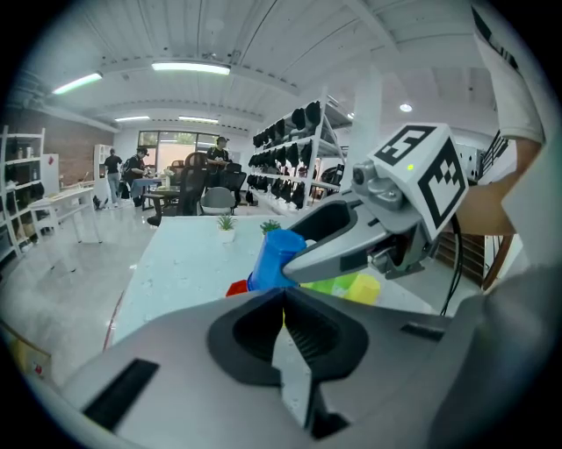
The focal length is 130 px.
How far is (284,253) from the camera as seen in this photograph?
125 mm

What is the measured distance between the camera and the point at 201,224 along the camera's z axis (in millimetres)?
492

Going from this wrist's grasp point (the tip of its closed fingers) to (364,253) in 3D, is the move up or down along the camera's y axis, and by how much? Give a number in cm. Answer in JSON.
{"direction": "up", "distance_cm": 2.7}

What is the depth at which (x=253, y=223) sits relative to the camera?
1.994ft

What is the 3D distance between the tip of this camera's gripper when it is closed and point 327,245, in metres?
0.05

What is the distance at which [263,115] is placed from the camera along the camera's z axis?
3462 mm

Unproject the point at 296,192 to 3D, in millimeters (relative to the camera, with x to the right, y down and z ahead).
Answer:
(142, -313, 1328)

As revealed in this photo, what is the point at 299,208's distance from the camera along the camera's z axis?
4.432 feet

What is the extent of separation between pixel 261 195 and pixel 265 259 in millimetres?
2278

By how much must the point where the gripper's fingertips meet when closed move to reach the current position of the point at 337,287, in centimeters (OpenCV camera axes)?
(12.8, 10.5, 18.4)

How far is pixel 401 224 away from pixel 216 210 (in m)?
1.86

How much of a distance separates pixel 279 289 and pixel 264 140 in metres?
2.53

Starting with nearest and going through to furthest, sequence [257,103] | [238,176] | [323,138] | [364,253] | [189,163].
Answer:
[364,253], [189,163], [323,138], [238,176], [257,103]

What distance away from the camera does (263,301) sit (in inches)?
3.08

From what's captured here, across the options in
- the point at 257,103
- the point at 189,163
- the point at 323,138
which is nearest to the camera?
the point at 189,163

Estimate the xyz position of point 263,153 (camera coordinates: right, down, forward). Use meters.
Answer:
(-0.310, -1.160, 2.058)

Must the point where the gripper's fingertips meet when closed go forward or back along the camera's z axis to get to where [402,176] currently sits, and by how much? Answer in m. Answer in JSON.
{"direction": "back", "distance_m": 0.042}

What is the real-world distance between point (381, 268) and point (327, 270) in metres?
0.08

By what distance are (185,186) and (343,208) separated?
135.7 centimetres

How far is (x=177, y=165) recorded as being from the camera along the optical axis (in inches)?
89.93

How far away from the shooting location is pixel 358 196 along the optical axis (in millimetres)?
133

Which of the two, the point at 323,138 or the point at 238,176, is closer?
the point at 323,138

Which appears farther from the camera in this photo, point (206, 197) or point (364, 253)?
point (206, 197)

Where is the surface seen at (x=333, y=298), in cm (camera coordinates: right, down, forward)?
(3.4, 5.1, 8.0)

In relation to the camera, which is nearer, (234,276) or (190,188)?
(234,276)

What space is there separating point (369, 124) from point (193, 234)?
5.718 feet

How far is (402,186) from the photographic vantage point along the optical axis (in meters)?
0.07
